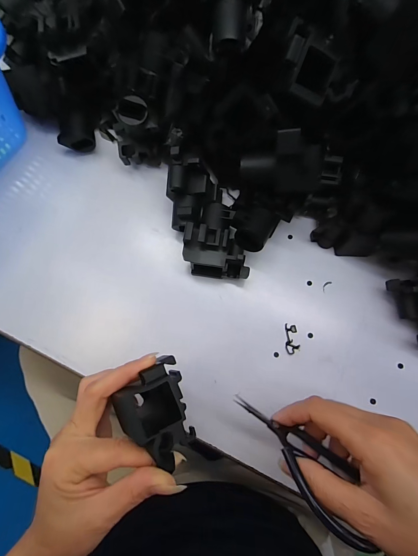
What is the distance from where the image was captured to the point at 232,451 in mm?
263

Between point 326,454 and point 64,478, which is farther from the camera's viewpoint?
point 326,454

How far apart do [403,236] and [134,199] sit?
10.75 inches

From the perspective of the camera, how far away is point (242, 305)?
0.299m

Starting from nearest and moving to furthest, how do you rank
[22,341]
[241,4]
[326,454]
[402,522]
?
[402,522] → [326,454] → [241,4] → [22,341]

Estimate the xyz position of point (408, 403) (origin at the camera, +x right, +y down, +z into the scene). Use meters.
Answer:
(0.188, 0.118, 0.269)

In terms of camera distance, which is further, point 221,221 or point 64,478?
point 221,221

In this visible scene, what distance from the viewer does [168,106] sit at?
266 millimetres

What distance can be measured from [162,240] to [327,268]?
7.12 inches

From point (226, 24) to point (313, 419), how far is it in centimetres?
31.6

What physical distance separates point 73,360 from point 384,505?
0.886 feet

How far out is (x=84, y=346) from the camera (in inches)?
11.53

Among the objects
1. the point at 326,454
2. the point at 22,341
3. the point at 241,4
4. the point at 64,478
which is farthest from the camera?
the point at 22,341

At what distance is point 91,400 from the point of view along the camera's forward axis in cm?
19.7

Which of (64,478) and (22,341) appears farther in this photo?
(22,341)

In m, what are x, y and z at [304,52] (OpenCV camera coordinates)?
(0.074, -0.174, 0.221)

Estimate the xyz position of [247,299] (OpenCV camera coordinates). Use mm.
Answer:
(41, 23, 300)

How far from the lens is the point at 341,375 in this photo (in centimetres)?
27.9

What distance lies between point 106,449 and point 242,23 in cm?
34.2

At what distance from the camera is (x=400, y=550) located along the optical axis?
0.151m

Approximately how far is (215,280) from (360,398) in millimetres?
181

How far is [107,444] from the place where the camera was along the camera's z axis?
0.618ft

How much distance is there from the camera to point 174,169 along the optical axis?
27.5cm
